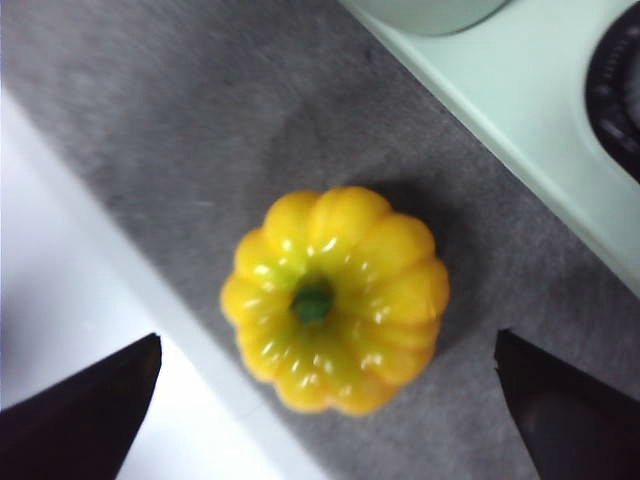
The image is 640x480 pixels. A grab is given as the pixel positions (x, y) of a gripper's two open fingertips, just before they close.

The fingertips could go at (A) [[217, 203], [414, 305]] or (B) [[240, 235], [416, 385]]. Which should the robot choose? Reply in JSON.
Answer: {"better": "B", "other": "finger_hits_object"}

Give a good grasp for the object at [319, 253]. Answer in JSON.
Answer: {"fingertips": [[279, 190], [405, 388]]}

